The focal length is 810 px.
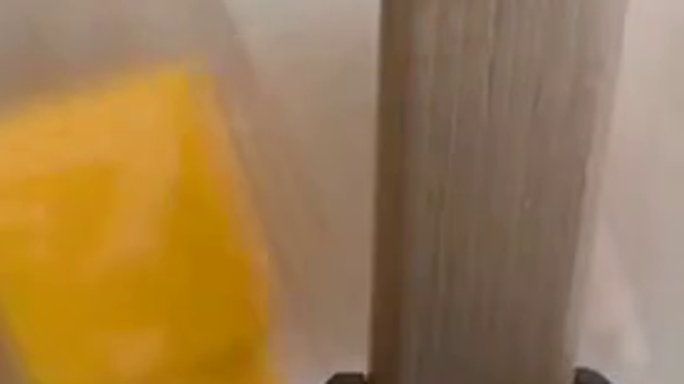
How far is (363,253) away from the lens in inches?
5.32

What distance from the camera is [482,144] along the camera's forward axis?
3.15 inches

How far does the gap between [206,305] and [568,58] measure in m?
0.054

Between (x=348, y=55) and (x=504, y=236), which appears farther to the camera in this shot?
(x=348, y=55)

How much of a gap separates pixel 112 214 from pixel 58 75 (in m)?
0.037

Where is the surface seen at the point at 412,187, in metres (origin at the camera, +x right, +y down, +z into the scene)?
(0.007, 0.000, 0.082)

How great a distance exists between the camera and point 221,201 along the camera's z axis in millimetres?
102

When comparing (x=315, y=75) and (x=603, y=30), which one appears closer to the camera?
(x=603, y=30)

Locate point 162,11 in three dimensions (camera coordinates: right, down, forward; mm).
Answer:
(-27, -27, 127)

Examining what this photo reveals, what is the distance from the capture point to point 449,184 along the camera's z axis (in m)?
0.081

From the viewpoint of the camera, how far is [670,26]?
13.2cm

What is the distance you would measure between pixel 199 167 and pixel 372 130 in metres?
0.039

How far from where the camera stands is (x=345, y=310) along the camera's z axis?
5.38 inches

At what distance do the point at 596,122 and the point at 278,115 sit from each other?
0.062 meters

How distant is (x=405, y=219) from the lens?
0.083 meters

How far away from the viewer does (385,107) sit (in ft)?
0.269

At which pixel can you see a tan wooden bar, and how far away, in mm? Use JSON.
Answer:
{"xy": [499, 241], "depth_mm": 83}

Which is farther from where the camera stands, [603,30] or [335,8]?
[335,8]
